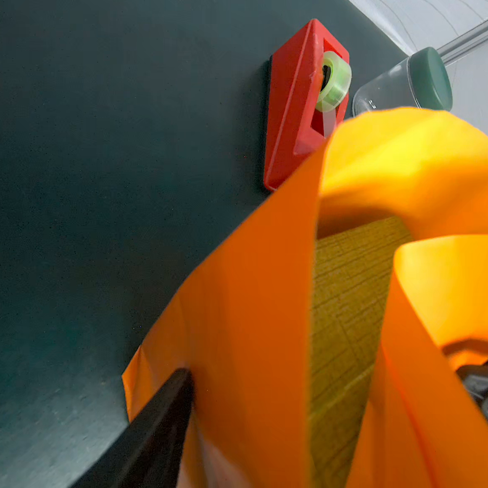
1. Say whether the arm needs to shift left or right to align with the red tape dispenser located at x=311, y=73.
right
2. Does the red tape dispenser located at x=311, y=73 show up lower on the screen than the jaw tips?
no
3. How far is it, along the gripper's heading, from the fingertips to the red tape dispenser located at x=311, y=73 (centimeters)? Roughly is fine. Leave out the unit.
22
